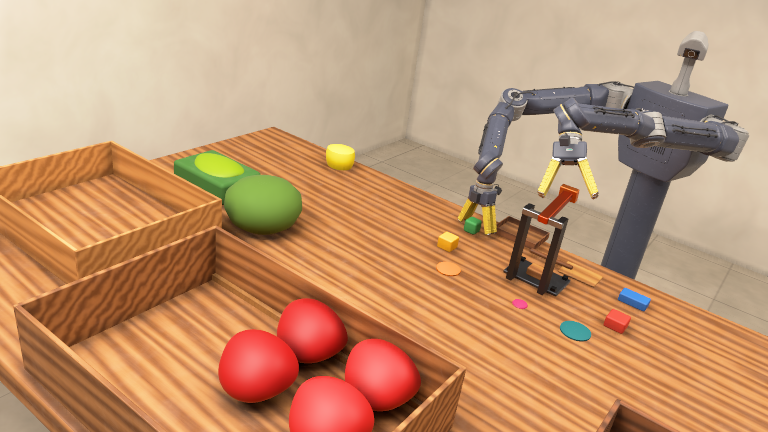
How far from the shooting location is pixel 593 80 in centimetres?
436.9

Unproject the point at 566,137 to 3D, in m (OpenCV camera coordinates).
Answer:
(0.485, -0.209, 1.675)

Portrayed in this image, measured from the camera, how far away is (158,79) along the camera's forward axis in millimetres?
3280

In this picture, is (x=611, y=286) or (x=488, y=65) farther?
(x=488, y=65)

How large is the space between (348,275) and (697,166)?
55.95 inches

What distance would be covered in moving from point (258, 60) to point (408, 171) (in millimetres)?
1543

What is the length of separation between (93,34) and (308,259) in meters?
1.73

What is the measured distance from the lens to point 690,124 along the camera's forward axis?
2023mm

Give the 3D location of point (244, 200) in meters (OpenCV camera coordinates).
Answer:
(-0.445, -0.049, 2.012)

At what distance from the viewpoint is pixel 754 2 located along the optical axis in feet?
12.05

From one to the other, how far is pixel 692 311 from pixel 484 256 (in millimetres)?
678

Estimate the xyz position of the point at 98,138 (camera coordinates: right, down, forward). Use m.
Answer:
(-1.418, -0.385, 3.130)

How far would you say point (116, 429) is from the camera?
1216 mm

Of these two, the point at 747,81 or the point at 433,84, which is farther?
the point at 433,84

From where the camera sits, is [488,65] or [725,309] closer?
[725,309]

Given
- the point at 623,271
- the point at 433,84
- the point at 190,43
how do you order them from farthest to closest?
the point at 433,84, the point at 190,43, the point at 623,271

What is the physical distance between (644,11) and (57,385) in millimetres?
3960

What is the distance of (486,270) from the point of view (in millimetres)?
2076

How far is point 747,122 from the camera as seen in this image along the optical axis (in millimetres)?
3881

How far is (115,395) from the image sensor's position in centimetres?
117.0

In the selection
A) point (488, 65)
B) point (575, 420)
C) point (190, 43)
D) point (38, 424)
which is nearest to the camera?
point (575, 420)

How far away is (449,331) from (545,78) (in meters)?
3.26

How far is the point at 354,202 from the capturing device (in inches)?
94.26
